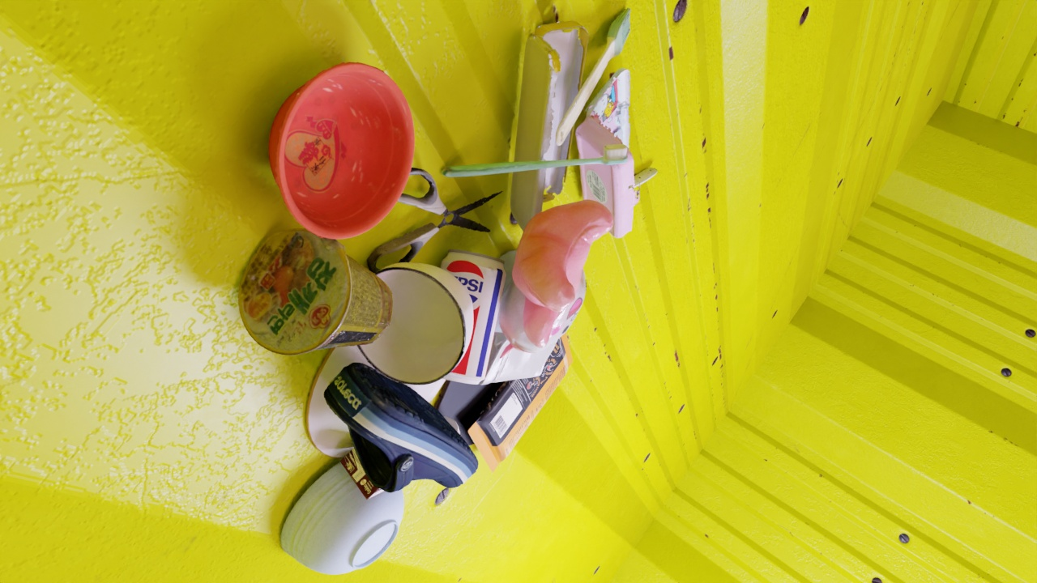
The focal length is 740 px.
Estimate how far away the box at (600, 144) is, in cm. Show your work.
Endpoints: (610, 76), (621, 238)
True size ≈ 19.3 cm
Size in the image = √((621 − 610)² + (238 − 76)²) = 162 px
Distance = focal length × true size / size in the image = 740 × 19.3 / 162 = 88.2 cm
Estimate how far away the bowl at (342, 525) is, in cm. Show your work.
Endpoints: (343, 466), (300, 563)
True size ≈ 12.1 cm
Size in the image = √((343 − 300)² + (563 − 466)²) = 106 px
Distance = focal length × true size / size in the image = 740 × 12.1 / 106 = 84.5 cm
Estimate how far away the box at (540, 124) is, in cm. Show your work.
Endpoints: (560, 22), (524, 227)
True size ≈ 21.4 cm
Size in the image = √((560 − 524)² + (227 − 22)²) = 208 px
Distance = focal length × true size / size in the image = 740 × 21.4 / 208 = 76.1 cm
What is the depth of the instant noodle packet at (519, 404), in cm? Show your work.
Endpoints: (567, 339), (478, 451)
True size ≈ 21.0 cm
Size in the image = √((567 − 478)² + (451 − 339)²) = 143 px
Distance = focal length × true size / size in the image = 740 × 21.0 / 143 = 108.7 cm
